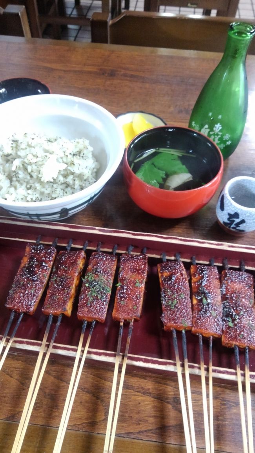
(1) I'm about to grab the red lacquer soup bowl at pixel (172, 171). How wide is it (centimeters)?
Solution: approximately 11 centimeters
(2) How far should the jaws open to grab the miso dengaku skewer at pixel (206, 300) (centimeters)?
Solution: approximately 3 centimeters
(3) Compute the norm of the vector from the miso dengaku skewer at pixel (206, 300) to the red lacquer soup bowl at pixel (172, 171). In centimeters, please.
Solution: approximately 15 centimeters
